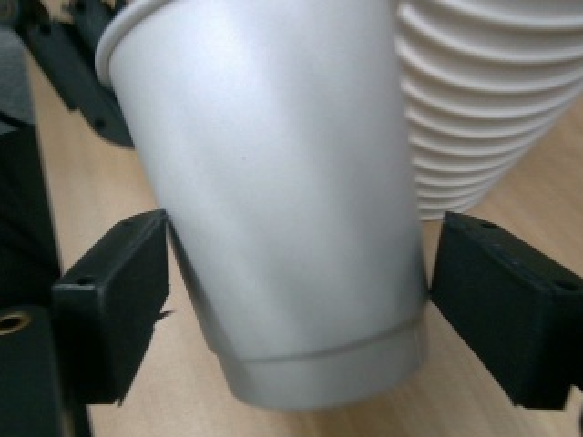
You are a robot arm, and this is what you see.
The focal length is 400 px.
### what depth is pixel (122, 370) at
2.8 inches

### If I drew a straight line from pixel (186, 244) to pixel (409, 243), how long would it be?
2.1 inches

### Which of pixel (97, 217) or pixel (379, 341) is the shorter distance from the camera?
Pixel (379, 341)

